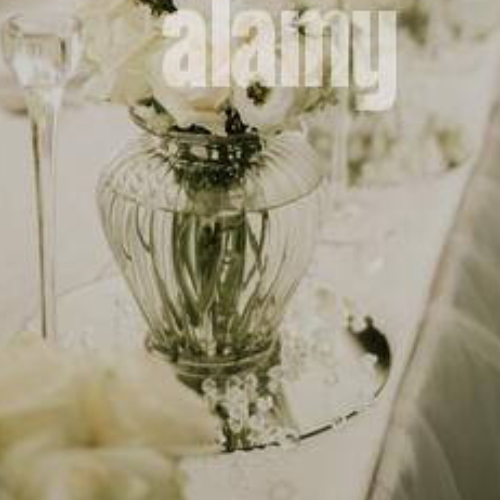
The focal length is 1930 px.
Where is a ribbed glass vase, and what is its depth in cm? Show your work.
Position in the image: (213, 243)
Endpoints: (208, 135), (215, 377)
Size in pixels = sqrt((215 - 208)^2 + (377 - 135)^2) = 242 px
True size: about 15.4 cm
Depth = focal length * true size / size in pixels = 1930 * 15.4 / 242 = 122.8 cm
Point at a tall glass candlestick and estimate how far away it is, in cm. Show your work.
Position in the image: (42, 91)
Endpoints: (42, 14), (50, 338)
Size in pixels = sqrt((50 - 42)^2 + (338 - 14)^2) = 324 px
True size: about 19.8 cm
Depth = focal length * true size / size in pixels = 1930 * 19.8 / 324 = 117.9 cm
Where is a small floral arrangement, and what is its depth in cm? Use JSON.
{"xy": [141, 44], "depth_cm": 119.3}
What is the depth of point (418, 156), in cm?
165.7
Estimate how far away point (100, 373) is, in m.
0.967
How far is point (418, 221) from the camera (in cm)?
154.2
